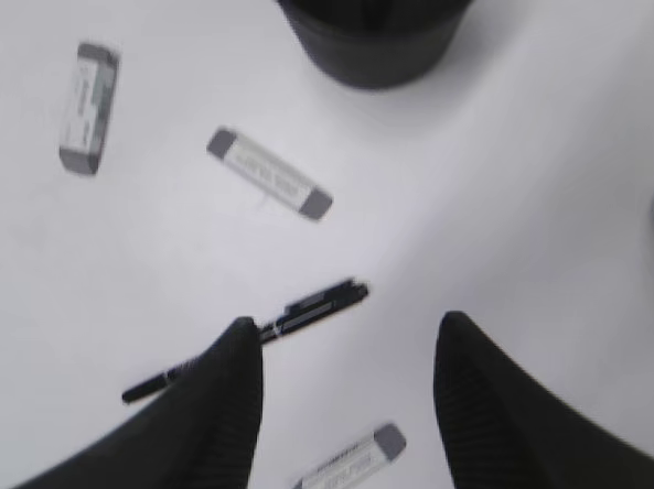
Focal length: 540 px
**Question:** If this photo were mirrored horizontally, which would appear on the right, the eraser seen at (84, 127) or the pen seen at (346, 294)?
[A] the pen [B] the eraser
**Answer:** B

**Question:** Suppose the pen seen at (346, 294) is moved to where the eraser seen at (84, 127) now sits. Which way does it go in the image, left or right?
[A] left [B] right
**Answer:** A

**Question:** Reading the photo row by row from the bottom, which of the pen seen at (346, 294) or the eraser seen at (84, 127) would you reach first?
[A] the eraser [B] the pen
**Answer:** B

